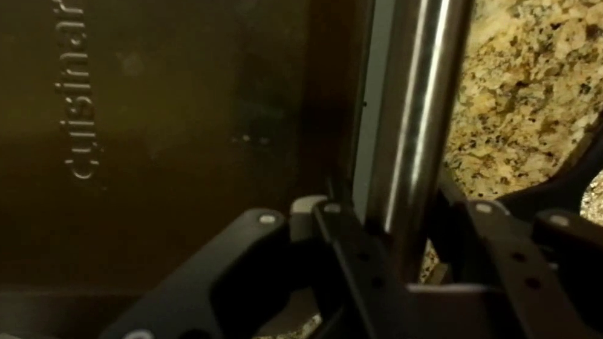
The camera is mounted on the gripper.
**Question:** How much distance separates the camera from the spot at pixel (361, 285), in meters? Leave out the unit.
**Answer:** 0.088

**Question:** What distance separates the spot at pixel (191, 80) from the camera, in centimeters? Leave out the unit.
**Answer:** 15.9

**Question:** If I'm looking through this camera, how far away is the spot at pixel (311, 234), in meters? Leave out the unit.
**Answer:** 0.124

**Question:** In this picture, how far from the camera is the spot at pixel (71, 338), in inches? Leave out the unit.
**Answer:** 9.2

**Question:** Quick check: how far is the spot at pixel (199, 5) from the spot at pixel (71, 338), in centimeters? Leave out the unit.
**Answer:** 18.5

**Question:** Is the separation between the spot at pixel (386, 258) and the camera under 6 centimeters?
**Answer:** No

